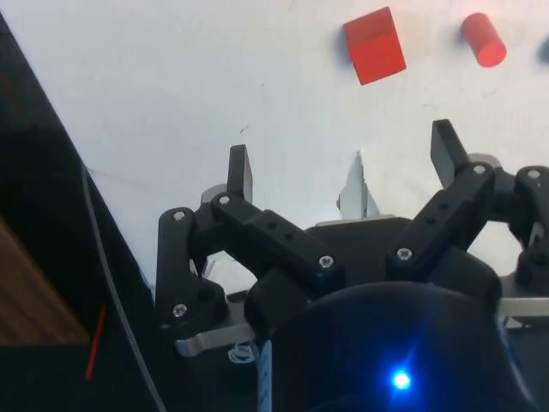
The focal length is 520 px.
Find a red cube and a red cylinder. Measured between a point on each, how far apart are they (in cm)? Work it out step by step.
Red cube: pixel (374, 49), depth ≈ 52.0 cm
Red cylinder: pixel (489, 49), depth ≈ 50.8 cm
Gap in the image plane ≈ 10.8 cm
Depth gap = 52.0 − 50.8 = 1.2 cm
Total distance = √(gap in the image plane² + depth gap²) = √(10.8² + 1.2²) = 10.9 cm
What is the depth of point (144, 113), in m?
0.647
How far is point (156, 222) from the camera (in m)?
0.807
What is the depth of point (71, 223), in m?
1.329
